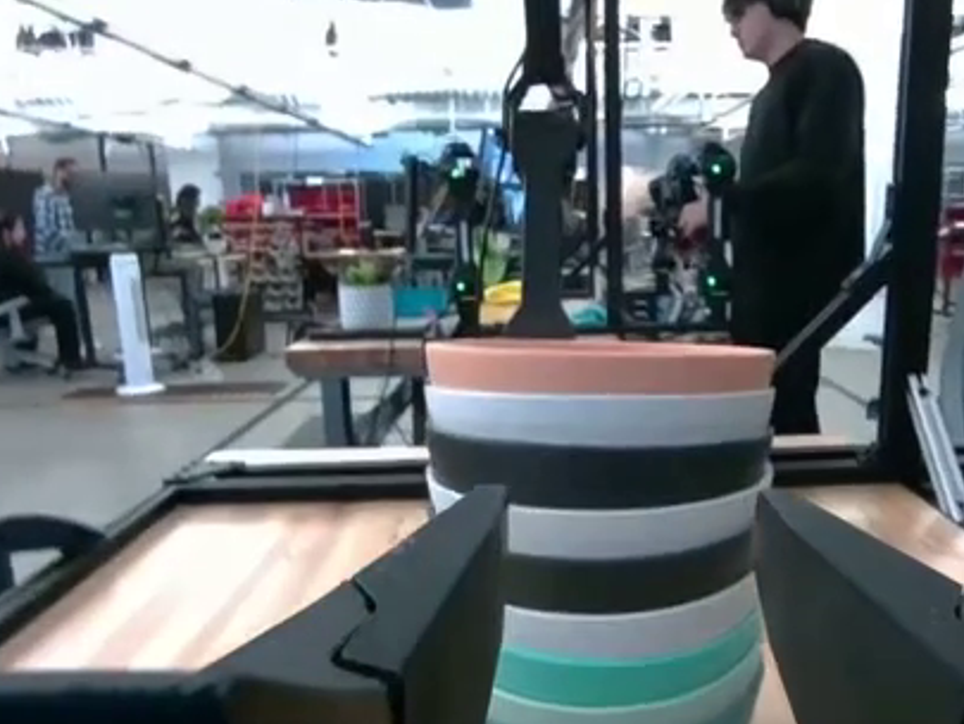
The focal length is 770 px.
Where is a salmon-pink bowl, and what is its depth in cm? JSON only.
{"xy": [517, 365], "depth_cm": 25.7}
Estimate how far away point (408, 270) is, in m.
2.34
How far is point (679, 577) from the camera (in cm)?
27.1
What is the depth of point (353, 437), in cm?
210.3
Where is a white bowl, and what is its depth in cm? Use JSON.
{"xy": [546, 420], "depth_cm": 25.7}
